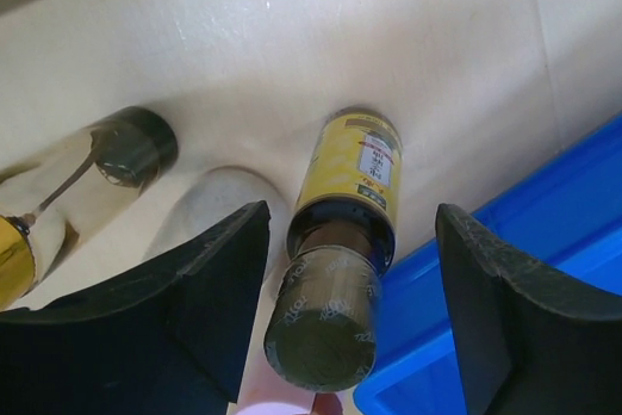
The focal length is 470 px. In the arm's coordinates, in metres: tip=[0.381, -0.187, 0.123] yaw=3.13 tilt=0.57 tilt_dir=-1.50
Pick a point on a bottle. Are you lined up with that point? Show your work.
Bottle: at (55, 198)
Spot straight below the gripper: (352, 211)
Gap right in the image ~ -0.111 m
Gap up in the image ~ -0.004 m
Image right, in the arm's axes = (cos(yaw), sin(yaw)) = (cos(3.13), sin(3.13)) = (-1.000, 0.012)
Image up, in the arm's axes = (-sin(yaw), cos(yaw)) = (-0.012, -1.000)
Move = gap right * image right + gap up * image up = -0.111 * (-1.000, 0.012) + (-0.004) * (-0.012, -1.000) = (0.111, 0.003) m
Target = tip + move = (0.381, -0.187) + (0.111, 0.003) = (0.492, -0.184) m
Distance to move = sqrt(0.111**2 + 0.003**2) = 0.111 m
Lined up (within 0.02 m)? 0.111 >= 0.02, so no
